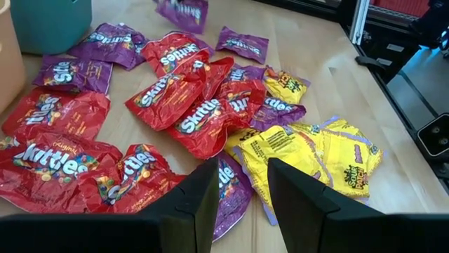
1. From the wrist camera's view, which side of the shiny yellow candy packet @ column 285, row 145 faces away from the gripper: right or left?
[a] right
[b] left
a
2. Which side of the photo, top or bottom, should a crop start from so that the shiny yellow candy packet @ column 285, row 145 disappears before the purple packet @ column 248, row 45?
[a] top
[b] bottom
b
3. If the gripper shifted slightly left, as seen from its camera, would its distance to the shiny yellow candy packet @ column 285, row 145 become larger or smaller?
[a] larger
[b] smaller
a
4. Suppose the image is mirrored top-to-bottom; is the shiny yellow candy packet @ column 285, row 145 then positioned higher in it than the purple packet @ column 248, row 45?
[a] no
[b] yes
b
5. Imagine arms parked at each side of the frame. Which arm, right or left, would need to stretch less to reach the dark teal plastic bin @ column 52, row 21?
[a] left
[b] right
a
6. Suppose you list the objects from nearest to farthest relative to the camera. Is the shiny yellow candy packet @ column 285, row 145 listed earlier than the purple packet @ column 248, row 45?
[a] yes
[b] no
a
